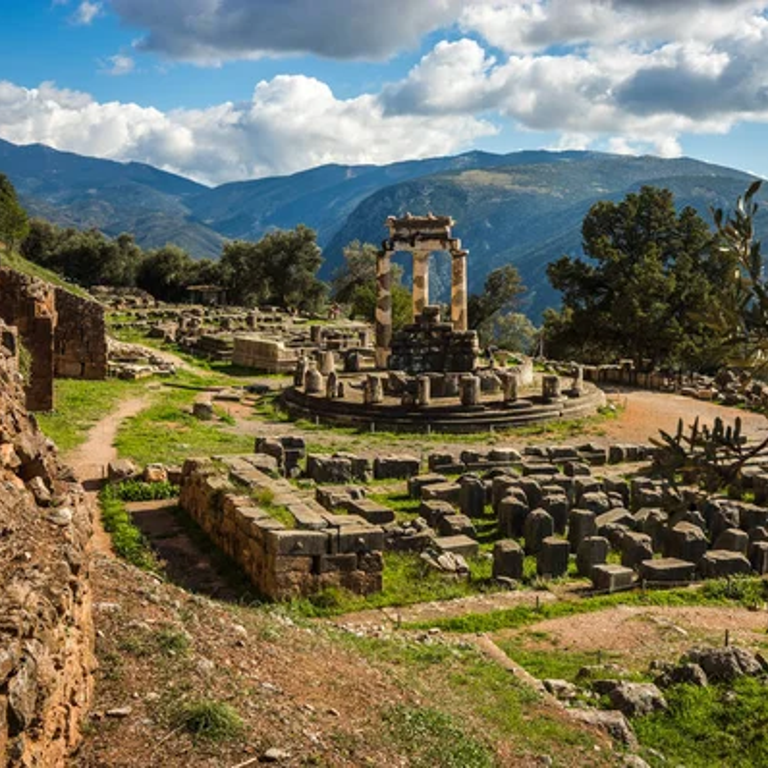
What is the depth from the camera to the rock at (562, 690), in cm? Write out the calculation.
Edge pixels: (544, 687), (578, 690)
Actual span parallel to the image plane ≈ 36.9 cm
Span in the image = √((578 − 544)² + (690 − 687)²) = 34 px
Focal length ≈ 930 px
Depth = focal length × actual span ÷ span in the image = 930 × 36.9 ÷ 34 = 1009.3 cm
